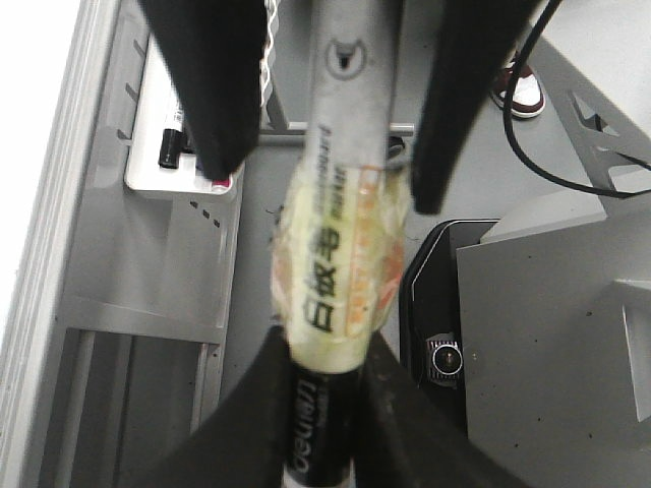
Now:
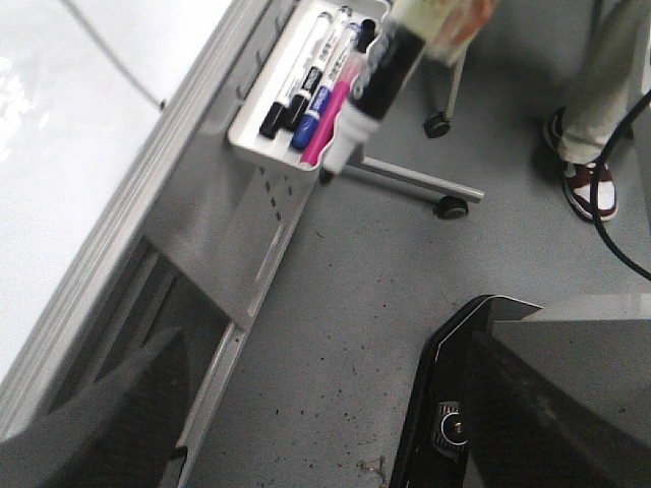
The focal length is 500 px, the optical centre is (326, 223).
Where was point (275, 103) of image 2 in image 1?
[165, 130]
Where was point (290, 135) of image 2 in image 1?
[193, 159]
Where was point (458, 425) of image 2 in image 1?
[448, 356]
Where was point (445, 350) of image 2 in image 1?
[419, 287]
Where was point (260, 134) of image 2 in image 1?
[161, 168]
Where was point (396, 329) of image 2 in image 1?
hidden
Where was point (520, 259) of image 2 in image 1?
[466, 177]
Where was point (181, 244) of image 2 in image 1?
[116, 310]
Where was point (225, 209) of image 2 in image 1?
[153, 250]
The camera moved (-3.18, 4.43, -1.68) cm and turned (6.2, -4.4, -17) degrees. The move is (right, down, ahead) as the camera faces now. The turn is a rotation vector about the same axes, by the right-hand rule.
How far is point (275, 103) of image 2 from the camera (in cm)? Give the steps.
Same point in image 1: (165, 130)
Lens distortion: small
Without the rotation = (165, 130) rotated by (-6.2, 4.4, 17) degrees = (233, 150)
Parallax in y = 150 - 103 = 47 px
Pixels from centre = 150 - 223 = -73 px
Depth = (focal length × move down - pixels from centre × move ahead) / parallax = (500 × 4.43 - (-73) × (-1.68)) / 47 = (2215 - 122.64) / 47 = 2092.36 / 47 = 44.5 cm
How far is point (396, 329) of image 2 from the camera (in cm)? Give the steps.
Same point in image 1: hidden, so can't triangulate
Estimated depth ≈ 104.3 cm
